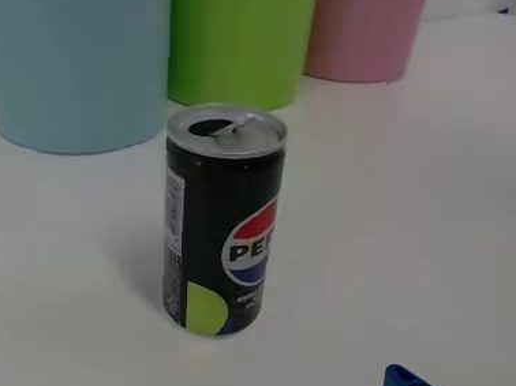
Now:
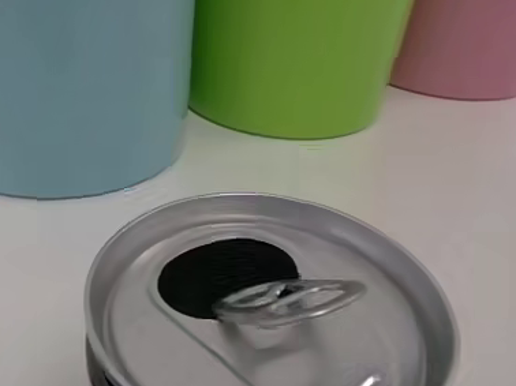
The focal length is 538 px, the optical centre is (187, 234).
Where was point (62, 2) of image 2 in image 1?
[98, 26]
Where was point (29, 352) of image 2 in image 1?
[97, 224]
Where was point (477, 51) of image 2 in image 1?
[363, 47]
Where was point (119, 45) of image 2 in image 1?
[130, 51]
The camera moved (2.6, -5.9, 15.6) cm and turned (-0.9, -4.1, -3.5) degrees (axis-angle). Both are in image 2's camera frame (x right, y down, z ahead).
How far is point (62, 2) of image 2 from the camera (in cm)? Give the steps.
In image 1: (98, 26)
Lens distortion: small
Corrected for the turn = (98, 26) rotated by (0.9, 4.1, 3.5) degrees = (150, 14)
Parallax in x = 150 - 62 = 88 px
Pixels from centre = 150 - 187 = -37 px
Depth = (focal length × move right - pixels from centre × move ahead) / parallax = (538 × 2.6 - (-37) × 15.6) / 88 = (1398.8 - (-577.2)) / 88 = 1976 / 88 = 22.5 cm
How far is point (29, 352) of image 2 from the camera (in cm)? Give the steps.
In image 1: (97, 224)
Lens distortion: small
Corrected for the turn = (97, 224) rotated by (0.9, 4.1, 3.5) degrees = (137, 211)
Parallax in y = 211 - 352 = -141 px
Pixels from centre = 211 - 234 = -23 px
Depth = (focal length × move down - pixels from centre × move ahead) / parallax = (538 × (-5.9) - (-23) × 15.6) / (-141) = (-3174.2 - (-358.8)) / (-141) = -2815.4 / (-141) = 20.0 cm
